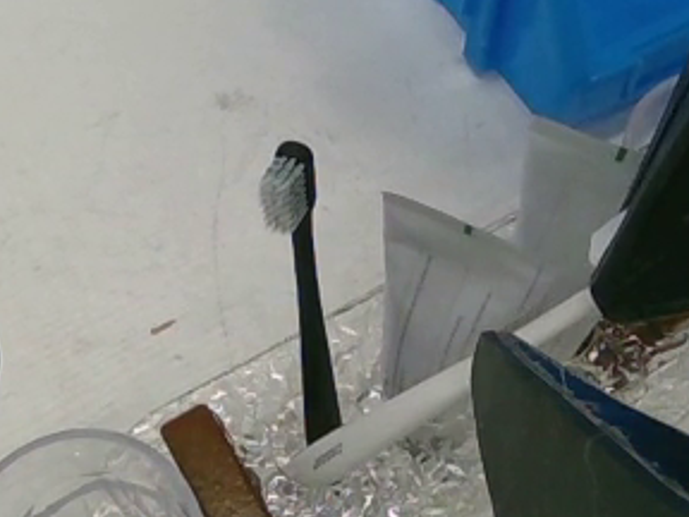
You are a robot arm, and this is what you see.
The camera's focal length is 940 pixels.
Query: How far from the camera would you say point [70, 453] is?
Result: Somewhere near 31.1 centimetres.
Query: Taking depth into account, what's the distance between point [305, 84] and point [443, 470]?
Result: About 20.9 centimetres, straight-line.
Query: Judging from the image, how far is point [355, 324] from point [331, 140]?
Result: About 10.1 centimetres.
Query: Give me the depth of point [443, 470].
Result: 39.2 centimetres.
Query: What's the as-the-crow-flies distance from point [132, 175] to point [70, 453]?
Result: About 18.4 centimetres, straight-line.
